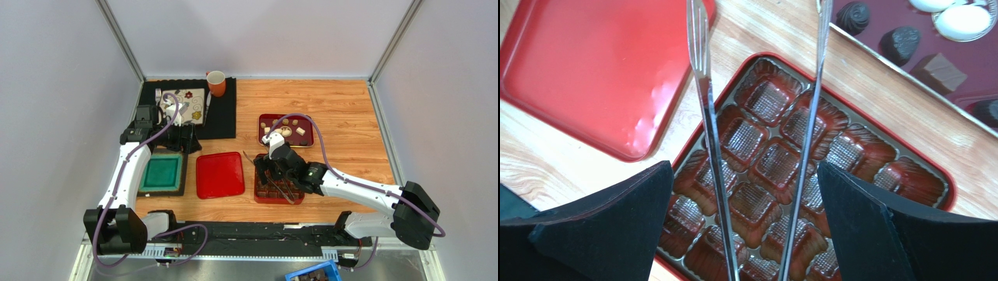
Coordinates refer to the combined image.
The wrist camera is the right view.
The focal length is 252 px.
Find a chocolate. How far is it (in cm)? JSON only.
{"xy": [899, 43], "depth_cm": 21.7}
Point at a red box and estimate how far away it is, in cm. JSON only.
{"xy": [856, 153], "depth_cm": 20.0}
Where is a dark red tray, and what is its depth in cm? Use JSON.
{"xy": [879, 16], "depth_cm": 23.2}
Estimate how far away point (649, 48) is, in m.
0.252
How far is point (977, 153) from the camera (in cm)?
22.8
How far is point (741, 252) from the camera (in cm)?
20.1
